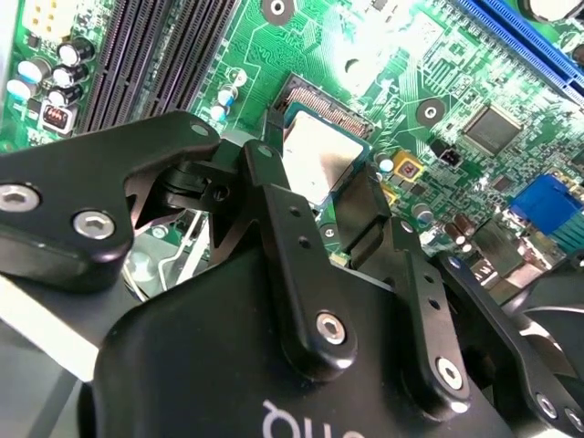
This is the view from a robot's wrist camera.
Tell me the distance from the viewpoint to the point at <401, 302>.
93 mm
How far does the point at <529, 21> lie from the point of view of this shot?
133 mm
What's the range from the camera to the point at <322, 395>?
63 mm
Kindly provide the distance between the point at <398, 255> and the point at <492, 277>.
118 mm
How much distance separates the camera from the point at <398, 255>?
109 mm
